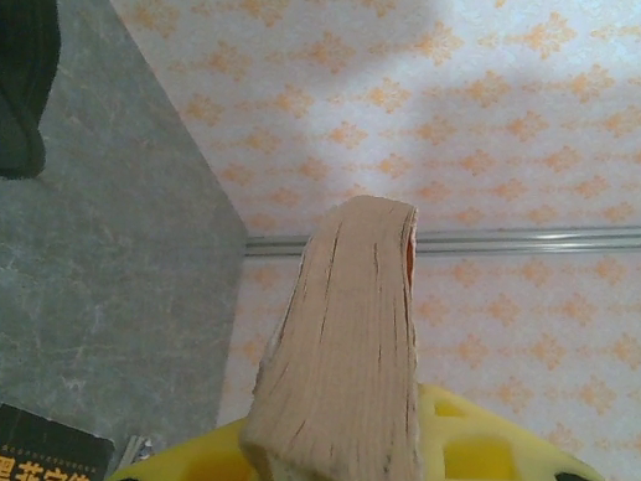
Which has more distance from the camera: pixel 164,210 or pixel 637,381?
pixel 637,381
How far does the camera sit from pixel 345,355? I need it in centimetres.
6.4 centimeters
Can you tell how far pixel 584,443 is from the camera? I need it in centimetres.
70.1 centimeters
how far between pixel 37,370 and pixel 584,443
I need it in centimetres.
71.5 centimeters
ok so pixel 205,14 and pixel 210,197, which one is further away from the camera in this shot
pixel 210,197
